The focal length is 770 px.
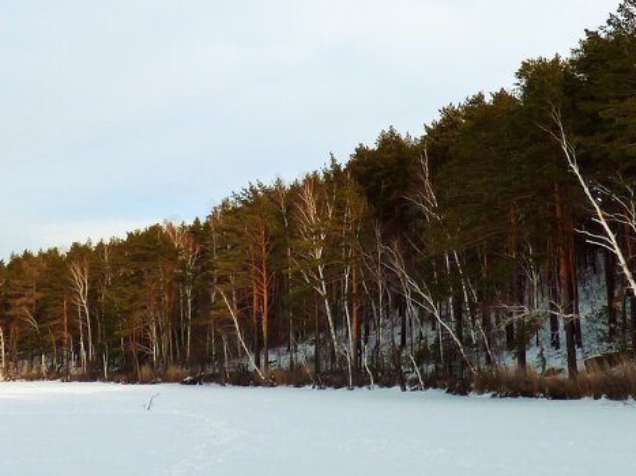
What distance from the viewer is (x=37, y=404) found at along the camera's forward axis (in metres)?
25.5

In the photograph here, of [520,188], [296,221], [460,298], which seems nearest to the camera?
[520,188]

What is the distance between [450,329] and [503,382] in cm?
322

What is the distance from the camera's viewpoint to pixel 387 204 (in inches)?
1689

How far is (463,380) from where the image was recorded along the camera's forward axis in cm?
2885

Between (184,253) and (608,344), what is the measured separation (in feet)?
102

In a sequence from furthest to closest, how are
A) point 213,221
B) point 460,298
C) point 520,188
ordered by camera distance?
point 213,221, point 460,298, point 520,188

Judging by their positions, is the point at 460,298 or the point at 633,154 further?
the point at 460,298

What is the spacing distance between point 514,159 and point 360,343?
2229cm

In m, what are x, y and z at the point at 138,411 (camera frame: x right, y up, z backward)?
(-4.82, -4.73, -21.47)

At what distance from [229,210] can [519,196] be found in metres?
24.7

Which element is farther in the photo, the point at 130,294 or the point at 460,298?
the point at 130,294

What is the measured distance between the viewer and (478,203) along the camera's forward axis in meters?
26.4

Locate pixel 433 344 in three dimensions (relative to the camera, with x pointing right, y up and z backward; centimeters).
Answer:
(569, -519, -3685)

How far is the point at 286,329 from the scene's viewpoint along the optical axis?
57636mm

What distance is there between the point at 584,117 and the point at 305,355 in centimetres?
2796

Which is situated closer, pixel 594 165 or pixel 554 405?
pixel 554 405

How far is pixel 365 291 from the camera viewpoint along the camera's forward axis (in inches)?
1491

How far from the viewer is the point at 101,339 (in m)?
62.0

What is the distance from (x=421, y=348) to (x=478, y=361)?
3446 millimetres

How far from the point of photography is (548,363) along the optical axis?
1195 inches

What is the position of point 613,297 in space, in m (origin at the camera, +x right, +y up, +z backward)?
(11.71, -2.35, -29.39)

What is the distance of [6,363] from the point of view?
76684 millimetres
